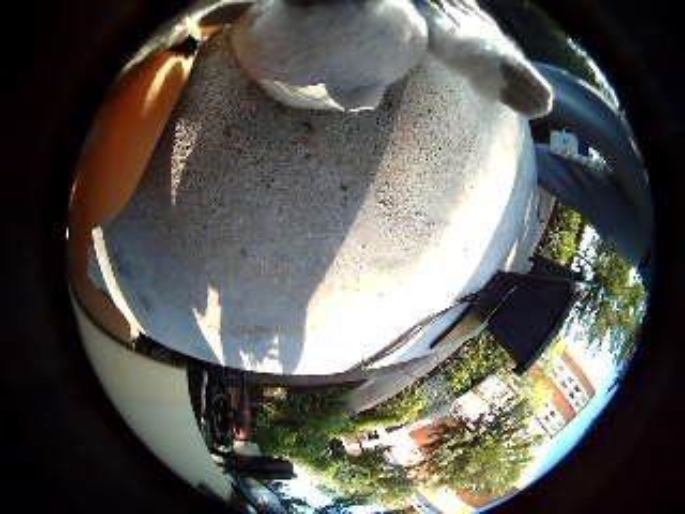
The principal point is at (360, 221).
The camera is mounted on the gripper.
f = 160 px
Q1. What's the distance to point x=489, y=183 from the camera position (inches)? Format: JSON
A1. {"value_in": 5.9}

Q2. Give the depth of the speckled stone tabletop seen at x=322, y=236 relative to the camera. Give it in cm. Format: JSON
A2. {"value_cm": 10.6}

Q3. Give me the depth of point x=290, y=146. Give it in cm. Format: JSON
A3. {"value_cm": 7.5}

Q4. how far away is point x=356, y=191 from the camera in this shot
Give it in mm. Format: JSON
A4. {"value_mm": 101}

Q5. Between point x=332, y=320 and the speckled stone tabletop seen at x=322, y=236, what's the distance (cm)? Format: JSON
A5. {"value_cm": 9.4}

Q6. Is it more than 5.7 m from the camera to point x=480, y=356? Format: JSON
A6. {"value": false}

